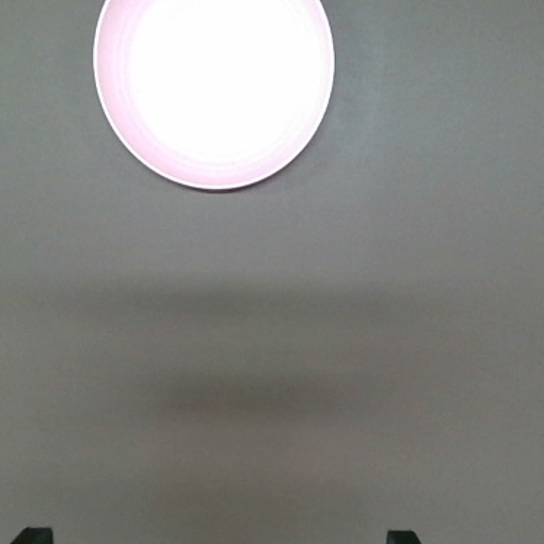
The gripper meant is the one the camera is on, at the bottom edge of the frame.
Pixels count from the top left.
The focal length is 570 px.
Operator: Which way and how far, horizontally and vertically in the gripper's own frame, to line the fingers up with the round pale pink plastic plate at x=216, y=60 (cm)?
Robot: 2.6 centimeters to the left; 26.1 centimeters up
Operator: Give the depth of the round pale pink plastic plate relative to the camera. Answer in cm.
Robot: 47.7 centimeters
